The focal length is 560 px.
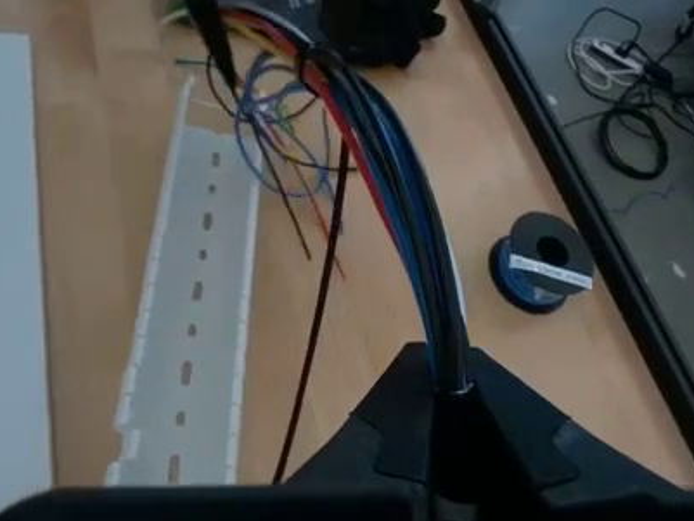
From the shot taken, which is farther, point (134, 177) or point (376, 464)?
point (134, 177)

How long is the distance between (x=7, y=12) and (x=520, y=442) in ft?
1.53

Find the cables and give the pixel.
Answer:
(385, 149)

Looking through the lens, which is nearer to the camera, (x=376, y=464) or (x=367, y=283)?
(x=376, y=464)

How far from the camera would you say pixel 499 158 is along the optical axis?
481mm

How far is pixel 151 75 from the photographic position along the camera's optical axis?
0.41 meters

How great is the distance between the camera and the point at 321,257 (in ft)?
1.24

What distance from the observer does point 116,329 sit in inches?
12.52

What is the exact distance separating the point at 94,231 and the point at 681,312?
5.631ft

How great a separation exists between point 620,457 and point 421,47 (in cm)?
51.7

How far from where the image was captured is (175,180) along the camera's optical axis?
1.237 feet

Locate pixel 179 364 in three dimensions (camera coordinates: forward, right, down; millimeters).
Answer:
(317, -92, 58)

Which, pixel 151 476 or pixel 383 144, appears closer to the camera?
pixel 383 144

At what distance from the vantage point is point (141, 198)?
364mm

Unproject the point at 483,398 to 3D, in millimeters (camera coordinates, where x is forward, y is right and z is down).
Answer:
(79, 20, 20)

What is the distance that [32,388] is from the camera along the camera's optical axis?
28.8 centimetres

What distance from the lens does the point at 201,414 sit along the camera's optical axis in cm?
30.6

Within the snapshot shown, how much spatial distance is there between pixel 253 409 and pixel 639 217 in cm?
177.3
